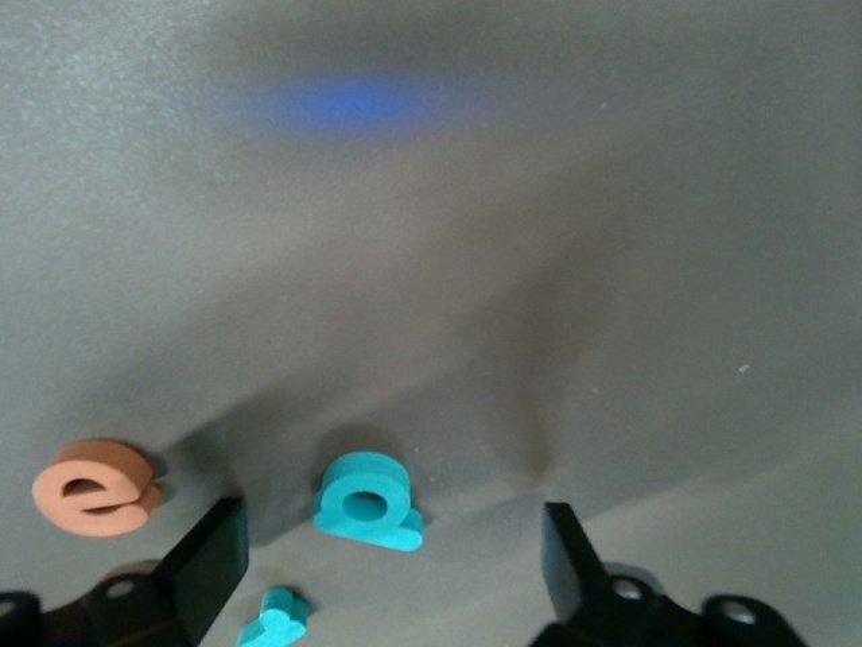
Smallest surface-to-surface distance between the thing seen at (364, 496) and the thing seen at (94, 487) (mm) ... 40 mm
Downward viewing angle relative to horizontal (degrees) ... 63 deg
